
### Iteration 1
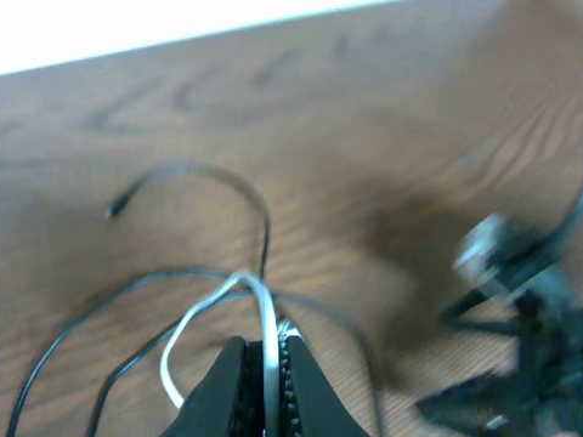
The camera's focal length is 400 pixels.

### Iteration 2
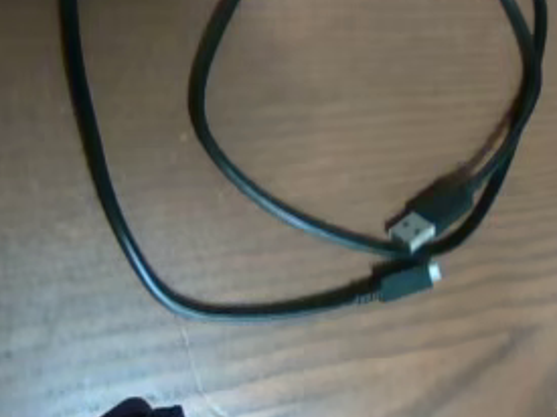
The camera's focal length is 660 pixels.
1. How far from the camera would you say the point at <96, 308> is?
20.7 cm.
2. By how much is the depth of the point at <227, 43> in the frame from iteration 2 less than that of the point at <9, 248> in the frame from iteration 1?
8.2 cm.
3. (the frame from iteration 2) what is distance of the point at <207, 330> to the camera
22.0 cm.
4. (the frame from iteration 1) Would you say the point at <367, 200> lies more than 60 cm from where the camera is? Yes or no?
No.
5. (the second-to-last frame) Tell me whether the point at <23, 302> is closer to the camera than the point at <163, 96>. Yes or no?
Yes.
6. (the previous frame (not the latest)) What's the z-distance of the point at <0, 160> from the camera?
33.9 cm.
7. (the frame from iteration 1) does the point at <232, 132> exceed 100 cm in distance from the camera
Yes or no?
No.
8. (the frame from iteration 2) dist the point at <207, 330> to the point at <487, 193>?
12.4 cm.
